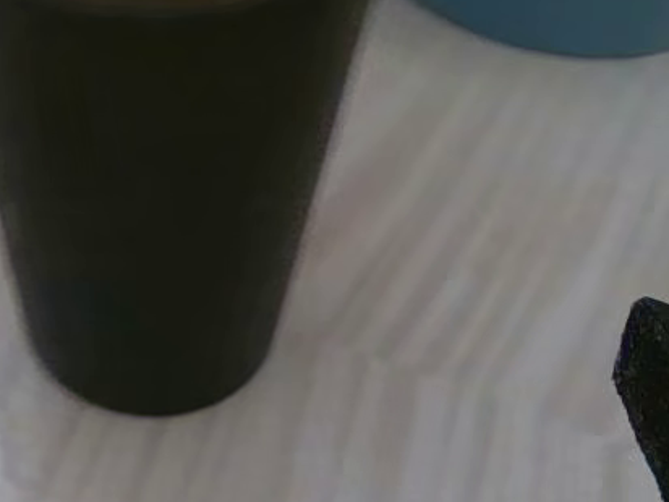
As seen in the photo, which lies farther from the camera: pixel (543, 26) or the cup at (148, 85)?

Looks like pixel (543, 26).

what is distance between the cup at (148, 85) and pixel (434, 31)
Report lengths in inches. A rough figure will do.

Close to 8 in.

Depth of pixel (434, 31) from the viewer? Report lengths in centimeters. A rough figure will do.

Pixel (434, 31) sits about 36 cm away.

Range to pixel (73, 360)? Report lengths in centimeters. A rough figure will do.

Close to 24 cm.

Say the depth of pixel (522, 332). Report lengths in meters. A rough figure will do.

Somewhere near 0.28 m.

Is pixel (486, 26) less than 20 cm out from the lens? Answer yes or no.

no

